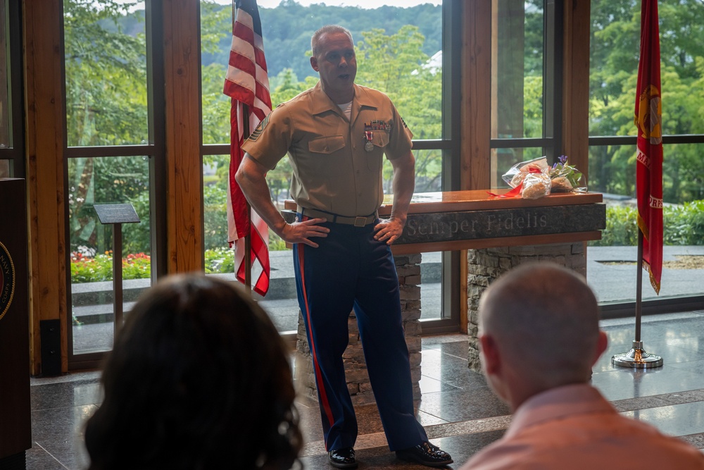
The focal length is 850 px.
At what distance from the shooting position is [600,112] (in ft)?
21.7

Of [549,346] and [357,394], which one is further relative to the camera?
[357,394]

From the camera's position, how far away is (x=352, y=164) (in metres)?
3.60

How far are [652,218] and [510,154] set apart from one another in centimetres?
126

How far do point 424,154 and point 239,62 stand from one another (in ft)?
6.46

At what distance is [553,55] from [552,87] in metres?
0.23

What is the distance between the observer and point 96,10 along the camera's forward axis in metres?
5.10

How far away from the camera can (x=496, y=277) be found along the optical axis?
486 centimetres

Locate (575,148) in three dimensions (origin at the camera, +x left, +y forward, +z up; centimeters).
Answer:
(-170, 644, 66)

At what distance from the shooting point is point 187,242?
5297mm

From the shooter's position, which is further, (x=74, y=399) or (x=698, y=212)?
(x=698, y=212)

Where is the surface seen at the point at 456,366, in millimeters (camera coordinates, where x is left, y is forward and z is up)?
(-643, 5223, -810)

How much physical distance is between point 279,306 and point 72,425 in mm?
1950

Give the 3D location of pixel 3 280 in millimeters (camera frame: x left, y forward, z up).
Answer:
(1251, 3051, -164)

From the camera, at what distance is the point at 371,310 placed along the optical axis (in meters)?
3.60

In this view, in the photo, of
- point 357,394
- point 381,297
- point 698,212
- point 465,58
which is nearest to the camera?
point 381,297

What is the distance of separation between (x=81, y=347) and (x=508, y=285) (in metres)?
4.39

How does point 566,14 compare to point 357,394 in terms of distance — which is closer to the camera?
point 357,394

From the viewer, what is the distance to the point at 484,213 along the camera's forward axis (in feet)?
14.8

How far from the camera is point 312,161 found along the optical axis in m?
3.59

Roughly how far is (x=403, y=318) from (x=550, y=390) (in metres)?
3.28

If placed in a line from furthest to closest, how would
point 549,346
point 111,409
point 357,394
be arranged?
point 357,394, point 549,346, point 111,409

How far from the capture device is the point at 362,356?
14.5 feet
